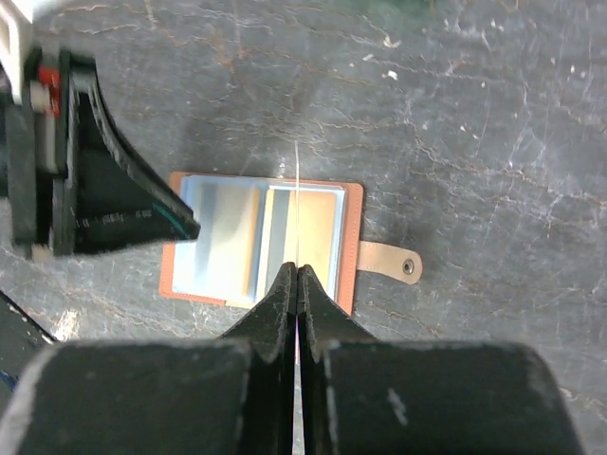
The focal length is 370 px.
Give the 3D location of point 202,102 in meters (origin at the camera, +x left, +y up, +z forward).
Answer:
(0.083, 0.105, 0.310)

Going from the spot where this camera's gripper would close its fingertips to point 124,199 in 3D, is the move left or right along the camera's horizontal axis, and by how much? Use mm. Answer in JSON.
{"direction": "left", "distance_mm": 103}

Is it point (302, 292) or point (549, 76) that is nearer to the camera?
point (302, 292)

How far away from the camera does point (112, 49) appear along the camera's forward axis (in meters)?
0.331

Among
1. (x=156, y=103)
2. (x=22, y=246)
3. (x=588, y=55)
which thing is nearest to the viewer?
(x=22, y=246)

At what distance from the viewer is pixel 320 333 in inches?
3.22

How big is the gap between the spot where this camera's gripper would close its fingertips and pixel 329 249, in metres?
0.127

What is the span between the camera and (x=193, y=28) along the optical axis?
1.024 feet

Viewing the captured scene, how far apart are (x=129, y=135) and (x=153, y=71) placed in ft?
0.193

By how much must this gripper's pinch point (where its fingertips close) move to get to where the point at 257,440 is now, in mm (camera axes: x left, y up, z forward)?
(3, -8, -104)

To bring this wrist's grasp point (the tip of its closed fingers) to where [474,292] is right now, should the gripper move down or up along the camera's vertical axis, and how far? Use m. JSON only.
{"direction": "down", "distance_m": 0.027}

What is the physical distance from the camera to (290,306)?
0.326 ft

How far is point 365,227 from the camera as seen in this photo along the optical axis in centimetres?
27.7

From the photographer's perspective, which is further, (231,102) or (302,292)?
(231,102)

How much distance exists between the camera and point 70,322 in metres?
0.340

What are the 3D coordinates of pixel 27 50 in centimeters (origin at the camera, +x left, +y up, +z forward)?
(12.4, 8.0, 16.6)

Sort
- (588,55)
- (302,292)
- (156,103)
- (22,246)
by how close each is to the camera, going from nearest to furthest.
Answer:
(302,292), (22,246), (588,55), (156,103)

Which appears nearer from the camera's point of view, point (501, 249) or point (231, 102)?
point (501, 249)

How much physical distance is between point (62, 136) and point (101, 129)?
0.019 m

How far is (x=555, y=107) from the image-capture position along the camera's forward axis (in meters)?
0.248

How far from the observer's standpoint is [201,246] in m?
0.298

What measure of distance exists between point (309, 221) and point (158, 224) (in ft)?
0.346

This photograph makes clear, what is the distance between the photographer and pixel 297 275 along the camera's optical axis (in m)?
0.129

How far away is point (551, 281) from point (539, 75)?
140mm

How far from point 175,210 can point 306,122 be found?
121mm

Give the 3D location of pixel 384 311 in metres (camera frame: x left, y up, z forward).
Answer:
(-0.061, -0.061, 0.274)

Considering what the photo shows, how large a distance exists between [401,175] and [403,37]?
102mm
